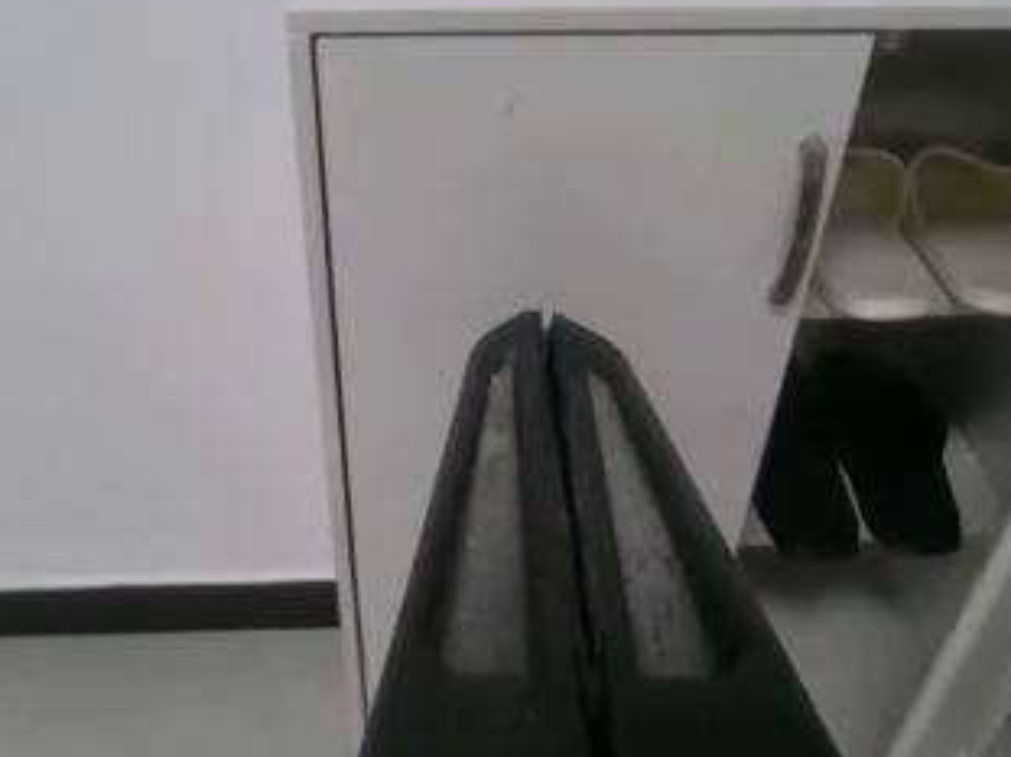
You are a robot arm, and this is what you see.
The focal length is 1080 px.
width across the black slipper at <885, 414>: 8.9 centimetres
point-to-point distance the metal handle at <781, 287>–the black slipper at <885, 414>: 36.7 centimetres
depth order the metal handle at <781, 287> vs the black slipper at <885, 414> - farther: the black slipper
